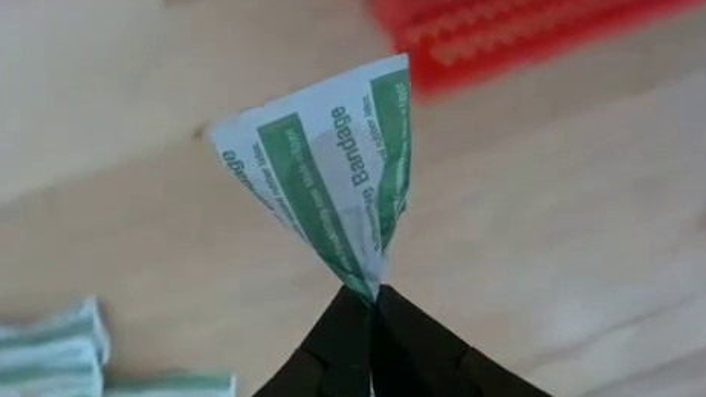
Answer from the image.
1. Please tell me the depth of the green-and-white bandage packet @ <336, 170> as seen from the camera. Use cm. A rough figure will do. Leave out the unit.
10
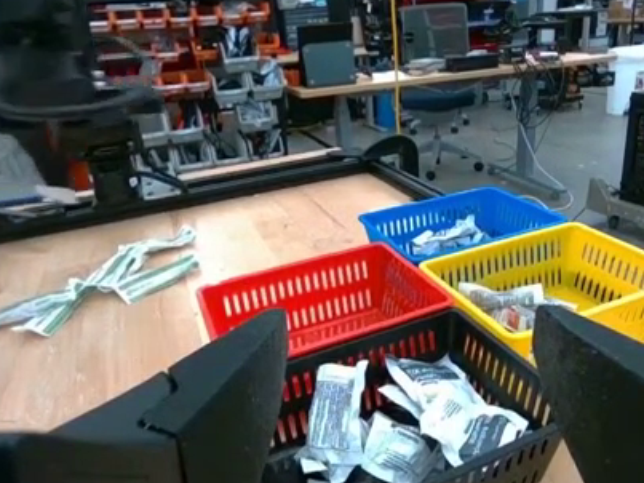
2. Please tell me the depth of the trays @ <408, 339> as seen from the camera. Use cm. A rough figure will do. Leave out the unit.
32
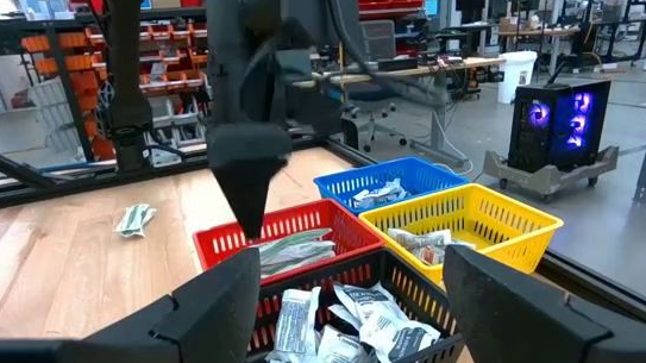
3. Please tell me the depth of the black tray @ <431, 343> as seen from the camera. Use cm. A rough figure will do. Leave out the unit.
25
